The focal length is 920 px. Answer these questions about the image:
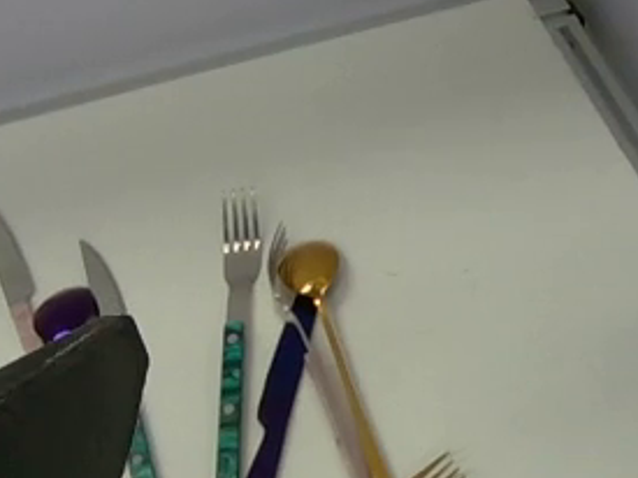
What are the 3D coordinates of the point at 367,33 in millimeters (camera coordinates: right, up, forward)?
(39, 164, 724)

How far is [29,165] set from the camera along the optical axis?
69.0cm

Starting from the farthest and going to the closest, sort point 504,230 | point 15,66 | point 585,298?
point 15,66, point 504,230, point 585,298

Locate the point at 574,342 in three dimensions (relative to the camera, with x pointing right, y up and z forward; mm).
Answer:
(148, -60, 522)

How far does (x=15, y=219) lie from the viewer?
65.7 centimetres

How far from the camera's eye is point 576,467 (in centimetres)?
47.5

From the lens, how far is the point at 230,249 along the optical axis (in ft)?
1.987

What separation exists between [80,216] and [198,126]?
10.9cm

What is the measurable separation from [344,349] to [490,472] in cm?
11.5

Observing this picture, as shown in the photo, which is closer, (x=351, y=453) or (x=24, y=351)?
(x=351, y=453)

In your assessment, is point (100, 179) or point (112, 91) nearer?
point (100, 179)

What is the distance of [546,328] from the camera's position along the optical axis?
1.742ft

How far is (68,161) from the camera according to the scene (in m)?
0.687

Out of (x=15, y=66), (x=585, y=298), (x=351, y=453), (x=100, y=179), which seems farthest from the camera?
(x=15, y=66)

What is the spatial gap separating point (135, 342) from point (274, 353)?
0.397m

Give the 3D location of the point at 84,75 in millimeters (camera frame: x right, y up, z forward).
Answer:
(-184, 130, 739)

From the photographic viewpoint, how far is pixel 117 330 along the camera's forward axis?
0.476 ft

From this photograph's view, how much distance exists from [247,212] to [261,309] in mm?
80

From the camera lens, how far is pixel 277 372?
21.24 inches

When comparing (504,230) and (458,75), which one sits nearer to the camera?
(504,230)

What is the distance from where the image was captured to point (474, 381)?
0.517m

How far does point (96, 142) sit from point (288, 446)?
11.73 inches

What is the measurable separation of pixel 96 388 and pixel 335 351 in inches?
16.09
